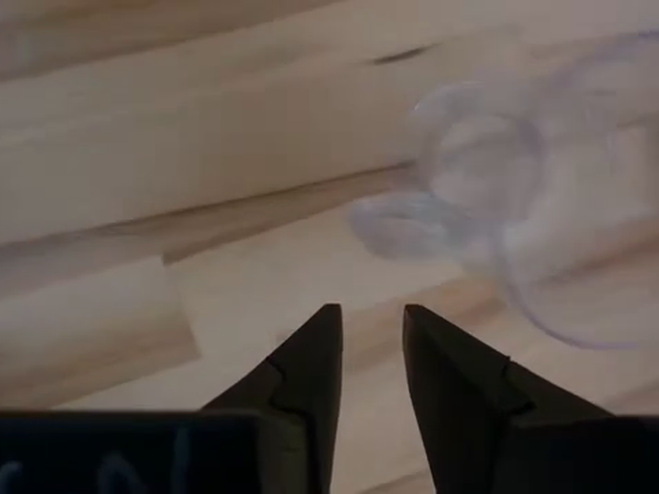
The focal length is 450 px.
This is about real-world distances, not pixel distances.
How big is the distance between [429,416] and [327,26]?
0.428ft

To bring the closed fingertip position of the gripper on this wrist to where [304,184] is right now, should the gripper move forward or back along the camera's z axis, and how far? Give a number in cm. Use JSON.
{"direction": "forward", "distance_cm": 5.7}

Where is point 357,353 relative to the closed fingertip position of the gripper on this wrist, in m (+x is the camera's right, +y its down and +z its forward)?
(0.001, 0.025, 0.081)

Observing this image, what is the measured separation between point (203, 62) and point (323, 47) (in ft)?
0.14

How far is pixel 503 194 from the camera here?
0.18 metres

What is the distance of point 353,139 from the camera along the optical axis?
0.17m

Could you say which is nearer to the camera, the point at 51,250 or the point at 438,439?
the point at 438,439

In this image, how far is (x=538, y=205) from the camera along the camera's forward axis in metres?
0.19

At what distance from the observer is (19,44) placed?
138 mm

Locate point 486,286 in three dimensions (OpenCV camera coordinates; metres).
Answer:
(0.069, 0.017, 0.194)

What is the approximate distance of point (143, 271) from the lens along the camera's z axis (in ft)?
0.54

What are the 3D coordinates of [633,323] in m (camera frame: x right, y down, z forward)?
(0.150, 0.038, 0.215)

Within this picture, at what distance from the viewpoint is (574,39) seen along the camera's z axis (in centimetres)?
17.2

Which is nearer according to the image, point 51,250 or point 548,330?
point 51,250

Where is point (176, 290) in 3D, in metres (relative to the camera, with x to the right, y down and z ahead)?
(-0.058, 0.016, 0.168)

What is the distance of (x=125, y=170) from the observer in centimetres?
15.3

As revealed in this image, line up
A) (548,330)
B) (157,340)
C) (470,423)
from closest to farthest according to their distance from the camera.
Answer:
(470,423) → (157,340) → (548,330)

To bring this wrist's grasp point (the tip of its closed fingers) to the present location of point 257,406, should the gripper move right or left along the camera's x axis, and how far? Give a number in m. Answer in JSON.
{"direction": "left", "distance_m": 0.021}

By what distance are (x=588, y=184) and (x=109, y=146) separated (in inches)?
7.51

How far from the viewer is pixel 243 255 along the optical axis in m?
0.17

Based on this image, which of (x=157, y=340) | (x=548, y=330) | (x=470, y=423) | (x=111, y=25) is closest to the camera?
(x=470, y=423)

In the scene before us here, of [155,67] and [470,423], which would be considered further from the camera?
[155,67]

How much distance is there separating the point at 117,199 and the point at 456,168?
0.417ft

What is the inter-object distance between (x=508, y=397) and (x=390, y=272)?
4.79 inches

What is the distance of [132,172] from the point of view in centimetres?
15.4

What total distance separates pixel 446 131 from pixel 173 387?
0.15m

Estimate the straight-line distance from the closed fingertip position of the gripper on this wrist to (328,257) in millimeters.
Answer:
70
